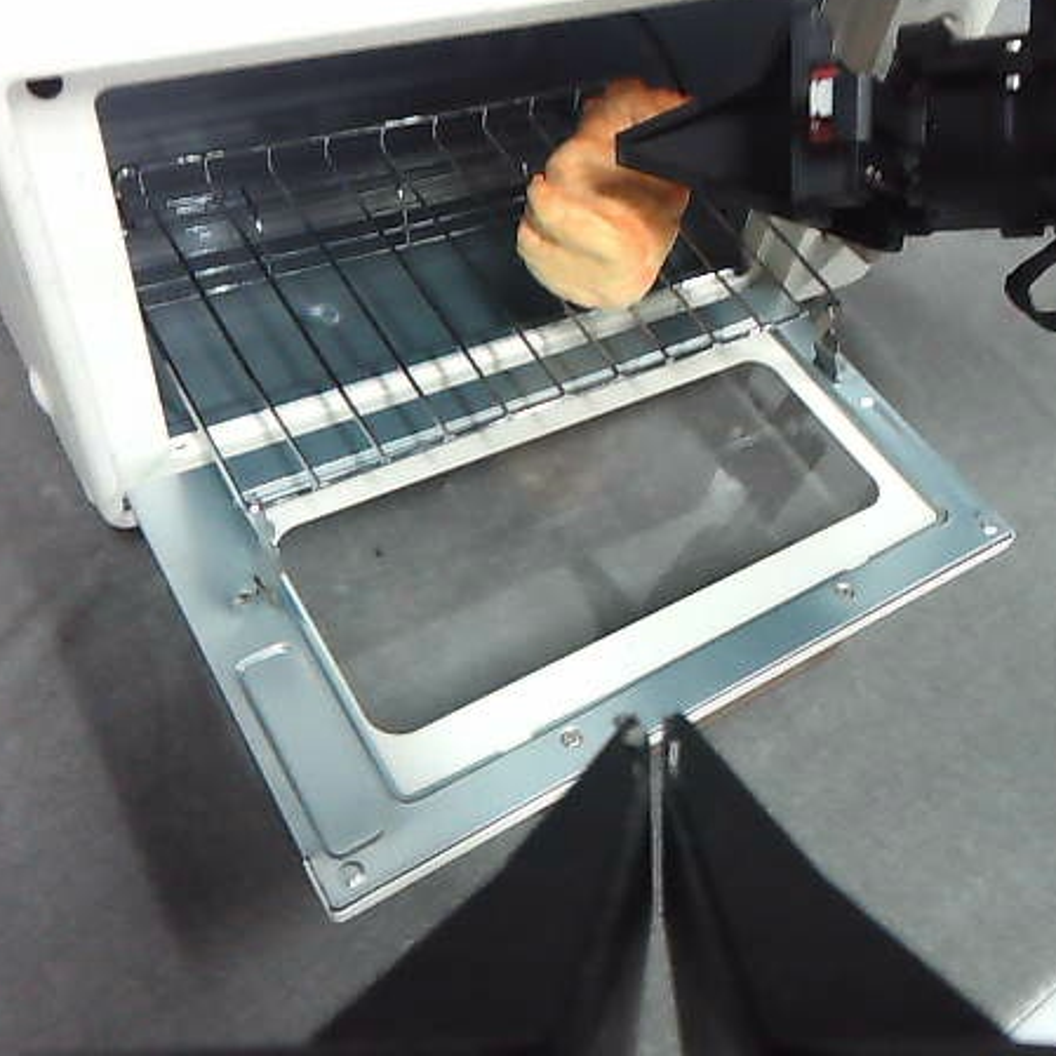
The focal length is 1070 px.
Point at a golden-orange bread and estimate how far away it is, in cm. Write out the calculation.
Pixel: (600, 222)
Endpoints: (574, 302), (643, 82)
Apparent size = √((643 − 574)² + (302 − 82)²) = 231 px
Real size ≈ 8.7 cm
Depth = focal length × real size ÷ apparent size = 1070 × 8.7 ÷ 231 = 40.3 cm
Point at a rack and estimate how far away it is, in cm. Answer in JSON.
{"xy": [344, 309], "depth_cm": 44.8}
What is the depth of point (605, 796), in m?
0.10
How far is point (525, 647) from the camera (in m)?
0.40
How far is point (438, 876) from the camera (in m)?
0.34
